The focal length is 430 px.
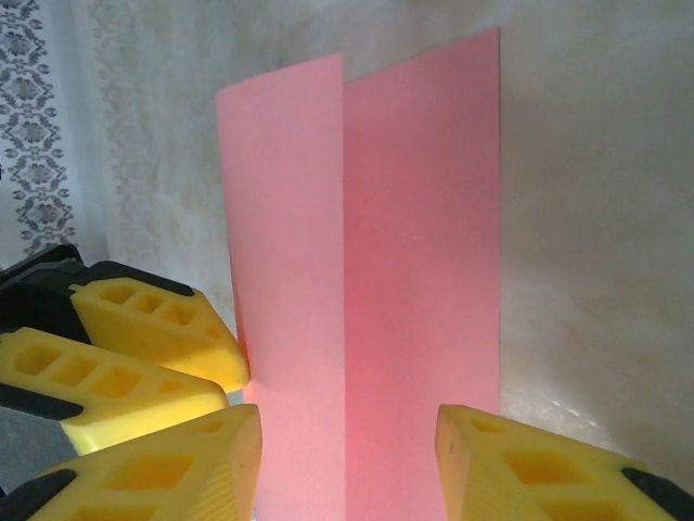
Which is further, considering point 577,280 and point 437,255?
point 437,255

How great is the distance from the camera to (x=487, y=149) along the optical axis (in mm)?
102

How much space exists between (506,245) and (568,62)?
0.040m

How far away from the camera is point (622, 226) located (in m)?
0.081

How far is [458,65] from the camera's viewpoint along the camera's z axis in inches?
4.13

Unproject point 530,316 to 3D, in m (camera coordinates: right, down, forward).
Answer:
(0.043, 0.012, 0.100)

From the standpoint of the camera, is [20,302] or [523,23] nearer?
[523,23]

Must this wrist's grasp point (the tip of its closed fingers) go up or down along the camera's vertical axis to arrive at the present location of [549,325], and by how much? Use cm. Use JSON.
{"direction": "up", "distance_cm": 2.2}

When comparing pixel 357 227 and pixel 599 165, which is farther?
pixel 357 227

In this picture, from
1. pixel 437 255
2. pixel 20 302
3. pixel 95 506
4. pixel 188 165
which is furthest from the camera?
pixel 188 165

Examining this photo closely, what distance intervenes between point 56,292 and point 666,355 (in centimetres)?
16.9

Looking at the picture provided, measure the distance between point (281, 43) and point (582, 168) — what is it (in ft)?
0.425

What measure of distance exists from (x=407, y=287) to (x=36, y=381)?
0.345ft

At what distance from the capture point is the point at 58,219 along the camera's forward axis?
65.4 centimetres

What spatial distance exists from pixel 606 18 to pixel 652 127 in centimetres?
2.2

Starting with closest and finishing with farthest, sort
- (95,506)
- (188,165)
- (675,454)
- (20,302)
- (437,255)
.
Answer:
(95,506) < (675,454) < (437,255) < (20,302) < (188,165)

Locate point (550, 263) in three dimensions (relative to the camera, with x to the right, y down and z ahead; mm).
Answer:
(45, 0, 94)

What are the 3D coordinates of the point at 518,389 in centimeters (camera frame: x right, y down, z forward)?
(4.3, 3.1, 10.5)

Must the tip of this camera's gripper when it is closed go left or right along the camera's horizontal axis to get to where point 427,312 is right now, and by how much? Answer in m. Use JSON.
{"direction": "right", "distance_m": 0.023}

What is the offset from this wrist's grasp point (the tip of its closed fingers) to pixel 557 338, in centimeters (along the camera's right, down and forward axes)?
(4.7, -1.9, 0.2)

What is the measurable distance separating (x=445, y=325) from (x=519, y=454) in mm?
53

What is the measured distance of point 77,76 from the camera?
64.3 centimetres

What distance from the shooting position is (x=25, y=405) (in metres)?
0.104

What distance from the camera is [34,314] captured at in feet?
0.483

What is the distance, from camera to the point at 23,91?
608 mm

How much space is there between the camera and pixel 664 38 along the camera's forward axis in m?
0.072

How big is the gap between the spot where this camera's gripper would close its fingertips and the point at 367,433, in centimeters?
7.3
